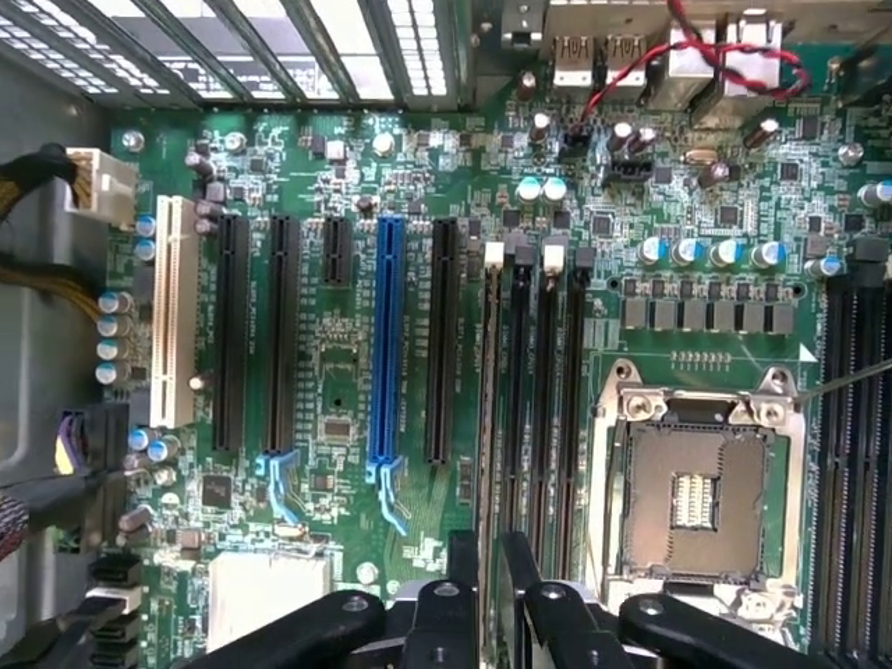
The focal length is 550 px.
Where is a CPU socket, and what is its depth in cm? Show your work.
Location: (693, 488)
Edges: (591, 488), (801, 498)
Span in the image = sqrt((801 - 591)^2 + (498 - 488)^2) = 210 px
True span ≈ 7.7 cm
Depth = focal length * true span / span in the image = 550 * 7.7 / 210 = 20.2 cm
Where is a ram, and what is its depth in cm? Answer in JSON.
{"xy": [487, 420], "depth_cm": 20.8}
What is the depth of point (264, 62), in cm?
17.7
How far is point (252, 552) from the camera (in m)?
0.216
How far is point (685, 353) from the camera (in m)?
0.204
